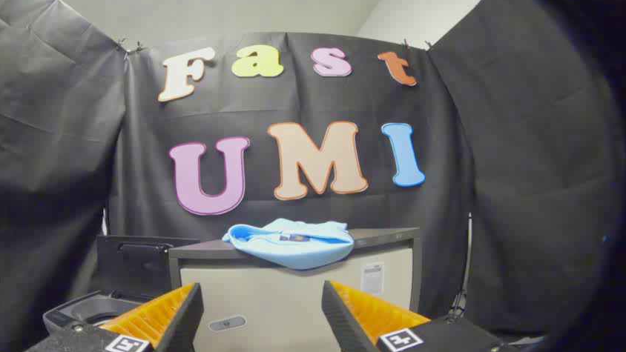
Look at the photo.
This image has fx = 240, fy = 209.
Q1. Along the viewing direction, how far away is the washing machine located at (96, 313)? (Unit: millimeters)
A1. 298 millimeters

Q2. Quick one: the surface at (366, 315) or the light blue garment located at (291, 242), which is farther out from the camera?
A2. the light blue garment located at (291, 242)

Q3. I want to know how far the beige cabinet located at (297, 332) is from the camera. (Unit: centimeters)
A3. 27.0 centimeters

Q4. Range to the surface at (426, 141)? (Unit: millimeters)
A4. 941 millimeters

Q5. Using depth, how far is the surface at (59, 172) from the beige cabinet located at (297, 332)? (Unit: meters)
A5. 0.808 meters

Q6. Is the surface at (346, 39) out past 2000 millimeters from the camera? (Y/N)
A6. N

